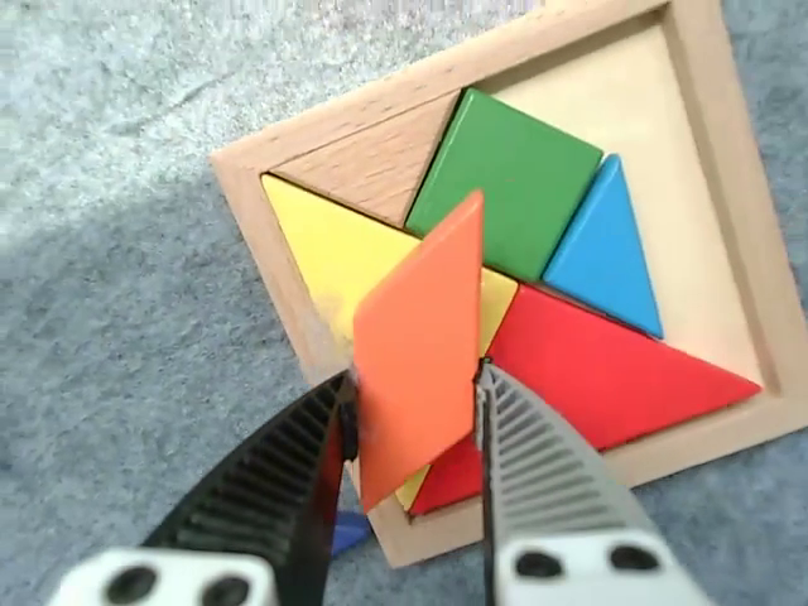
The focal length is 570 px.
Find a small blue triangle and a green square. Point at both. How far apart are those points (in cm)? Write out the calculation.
Small blue triangle: at (596, 265), depth ≈ 13.9 cm
Green square: at (532, 169), depth ≈ 13.4 cm
Gap across the image ≈ 2.8 cm
Depth gap = 13.9 - 13.4 = 0.5 cm
Straight-line distance = √(gap across the image² + depth gap²) = √(2.8² + 0.5²) = 2.8 cm
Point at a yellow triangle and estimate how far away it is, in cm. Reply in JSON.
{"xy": [344, 251], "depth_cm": 14.0}
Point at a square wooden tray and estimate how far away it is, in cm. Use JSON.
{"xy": [635, 76], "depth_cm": 13.7}
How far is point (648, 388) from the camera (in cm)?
14.5
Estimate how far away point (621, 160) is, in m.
0.14
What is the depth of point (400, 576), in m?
0.17
